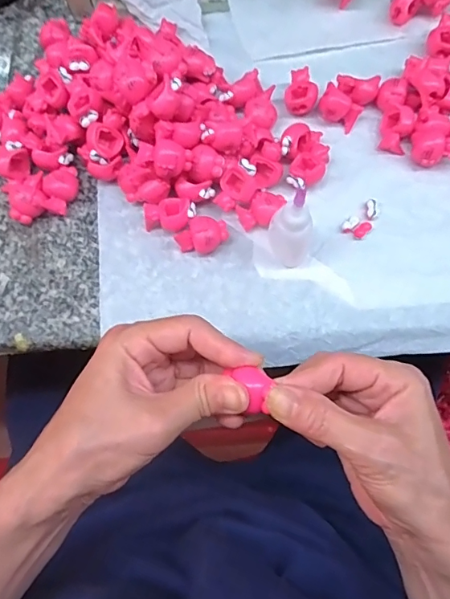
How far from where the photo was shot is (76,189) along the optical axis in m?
0.34

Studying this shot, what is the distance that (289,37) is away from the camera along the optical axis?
0.37 m

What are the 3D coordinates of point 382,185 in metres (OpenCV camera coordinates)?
(0.117, -0.085, 0.342)

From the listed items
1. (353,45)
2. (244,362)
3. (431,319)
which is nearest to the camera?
(244,362)

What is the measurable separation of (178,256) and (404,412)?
0.19 meters

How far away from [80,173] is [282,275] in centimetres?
17.3

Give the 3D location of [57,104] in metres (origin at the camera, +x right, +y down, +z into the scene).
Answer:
(-0.124, -0.144, 0.340)

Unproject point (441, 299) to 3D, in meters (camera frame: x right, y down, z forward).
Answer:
(0.152, 0.000, 0.322)

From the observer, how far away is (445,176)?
13.53 inches

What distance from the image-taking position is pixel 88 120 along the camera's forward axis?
0.32 meters

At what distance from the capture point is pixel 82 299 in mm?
332

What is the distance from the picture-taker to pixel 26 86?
35.3cm

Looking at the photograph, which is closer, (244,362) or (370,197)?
(244,362)

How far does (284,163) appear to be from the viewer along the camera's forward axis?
0.34 metres

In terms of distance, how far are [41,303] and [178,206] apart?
0.396 feet

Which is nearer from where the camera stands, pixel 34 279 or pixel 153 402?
pixel 153 402

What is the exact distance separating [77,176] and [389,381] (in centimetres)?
26.4

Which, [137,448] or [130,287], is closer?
[137,448]

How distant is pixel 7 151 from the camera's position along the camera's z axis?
1.088ft

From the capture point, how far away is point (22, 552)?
0.23 m

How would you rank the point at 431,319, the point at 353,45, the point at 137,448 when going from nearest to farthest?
the point at 137,448 → the point at 431,319 → the point at 353,45

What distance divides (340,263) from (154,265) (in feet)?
0.44

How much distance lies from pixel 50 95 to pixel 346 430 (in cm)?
31.0
